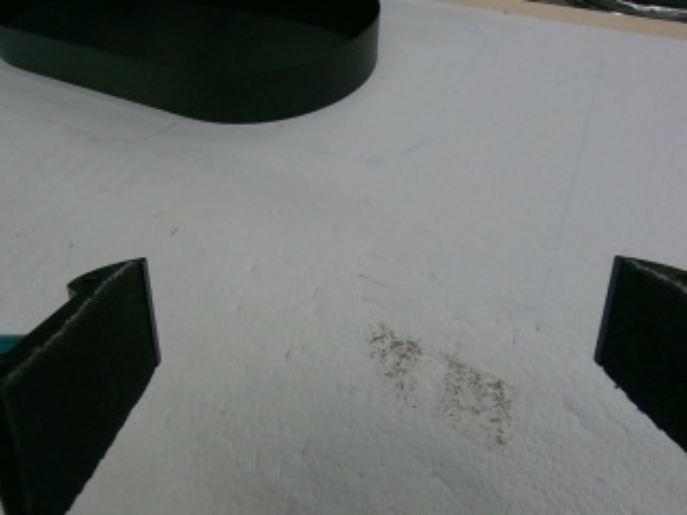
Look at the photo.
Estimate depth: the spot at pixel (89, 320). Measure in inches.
Approx. 2.7 in.
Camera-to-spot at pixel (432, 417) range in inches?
Approx. 5.6 in.
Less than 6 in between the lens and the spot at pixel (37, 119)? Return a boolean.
False
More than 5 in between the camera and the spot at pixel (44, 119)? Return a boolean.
True
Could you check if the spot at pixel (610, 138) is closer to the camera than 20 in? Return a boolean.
True
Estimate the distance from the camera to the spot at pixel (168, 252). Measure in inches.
Approx. 7.4 in.
